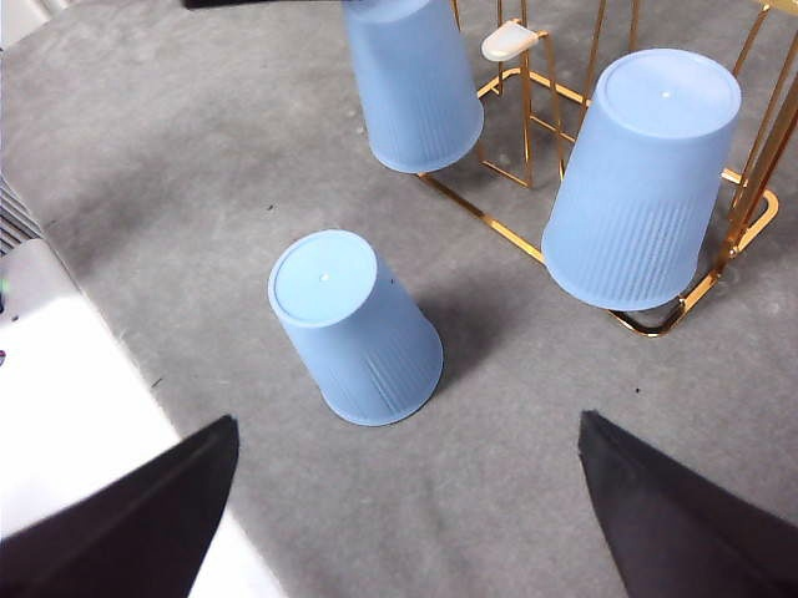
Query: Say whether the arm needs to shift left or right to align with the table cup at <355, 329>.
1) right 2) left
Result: 2
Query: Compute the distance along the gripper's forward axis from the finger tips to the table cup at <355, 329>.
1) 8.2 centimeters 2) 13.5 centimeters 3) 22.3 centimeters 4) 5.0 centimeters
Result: 2
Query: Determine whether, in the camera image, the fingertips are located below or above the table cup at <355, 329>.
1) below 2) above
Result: 1
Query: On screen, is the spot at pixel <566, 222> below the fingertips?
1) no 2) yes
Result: 1
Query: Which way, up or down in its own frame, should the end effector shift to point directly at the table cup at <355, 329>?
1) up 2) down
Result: 2
